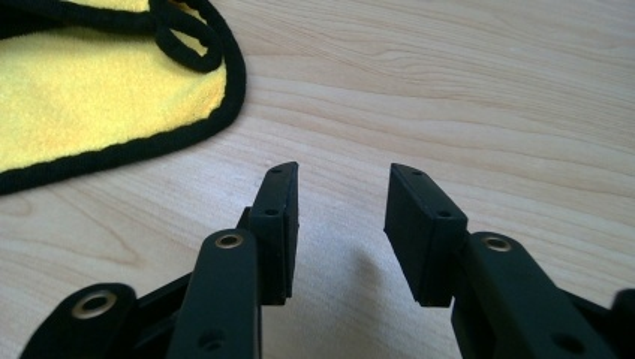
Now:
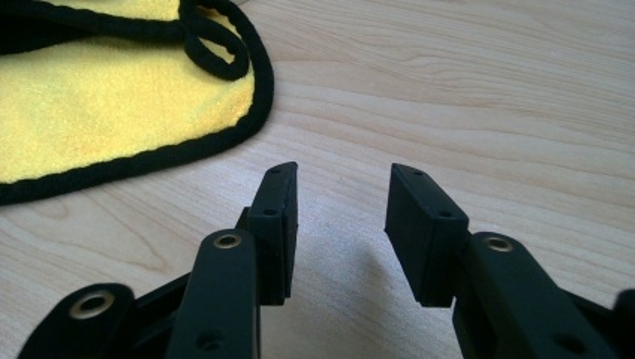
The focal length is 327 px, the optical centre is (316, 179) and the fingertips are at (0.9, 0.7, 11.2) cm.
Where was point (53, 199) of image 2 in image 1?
[14, 195]
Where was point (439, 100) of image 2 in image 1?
[407, 93]
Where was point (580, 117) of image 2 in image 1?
[536, 108]
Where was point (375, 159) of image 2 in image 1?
[347, 149]
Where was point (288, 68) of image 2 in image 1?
[259, 61]
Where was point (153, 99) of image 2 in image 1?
[122, 92]
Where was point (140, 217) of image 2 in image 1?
[109, 212]
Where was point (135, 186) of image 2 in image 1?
[104, 180]
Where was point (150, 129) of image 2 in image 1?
[119, 122]
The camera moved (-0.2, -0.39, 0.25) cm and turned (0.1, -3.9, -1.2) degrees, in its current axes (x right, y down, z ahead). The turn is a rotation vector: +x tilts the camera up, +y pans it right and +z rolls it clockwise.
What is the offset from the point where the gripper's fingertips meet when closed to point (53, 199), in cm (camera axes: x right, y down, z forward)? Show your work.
Same point in image 1: (14, 195)
Lens distortion: small
Without the rotation = (14, 195) rotated by (-0.1, 3.9, 1.2) degrees = (53, 189)
Disparity in y = 189 - 199 = -10 px
Pixels from centre = 189 - 179 = 10 px
Depth = (focal length * move down - pixels from centre * move ahead) / disparity = (327 * (-0.39) - 10 * 0.25) / (-10) = (-127.53 - 2.5) / (-10) = -130.03 / (-10) = 13.0 cm
Right of the camera = (x - centre x) * depth / focal length = (53 - 316) * 13.0 / 327 = -10.5 cm
Down from the camera = (y - centre y) * depth / focal length = (199 - 179) * 13.0 / 327 = 0.8 cm
Offset = (right, down, depth) - fingertips = (-10.5, 0.8, 13.0) - (0.9, 0.7, 11.2) = (-11.4, 0.1, 1.8) cm
Would closing now pinch that exact spot? no
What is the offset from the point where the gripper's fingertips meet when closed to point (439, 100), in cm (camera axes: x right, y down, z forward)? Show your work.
Same point in image 1: (407, 93)
Lens distortion: small
Without the rotation = (407, 93) rotated by (-0.1, 3.9, 1.2) degrees = (433, 94)
Disparity in x = 433 - 439 = -6 px, too small to triangulate
Depth by eye ≈ 16.4 cm
Right of the camera = (x - centre x) * depth / focal length = (439 - 316) * 16.4 / 327 = 6.2 cm
Down from the camera = (y - centre y) * depth / focal length = (100 - 179) * 16.4 / 327 = -4.0 cm
Offset = (right, down, depth) - fingertips = (6.2, -4.0, 16.4) - (0.9, 0.7, 11.2) = (5.3, -4.7, 5.2) cm
Would closing now pinch that exact spot? no
